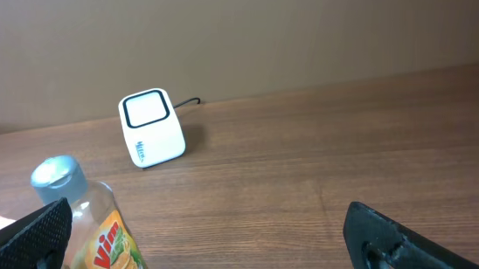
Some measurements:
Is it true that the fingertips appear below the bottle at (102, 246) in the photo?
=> No.
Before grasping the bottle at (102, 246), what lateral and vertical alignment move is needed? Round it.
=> 0.08 m to the left; 0.11 m down.
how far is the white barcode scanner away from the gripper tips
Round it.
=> Roughly 0.36 m.
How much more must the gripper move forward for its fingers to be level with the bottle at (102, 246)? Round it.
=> Roughly 0.07 m.
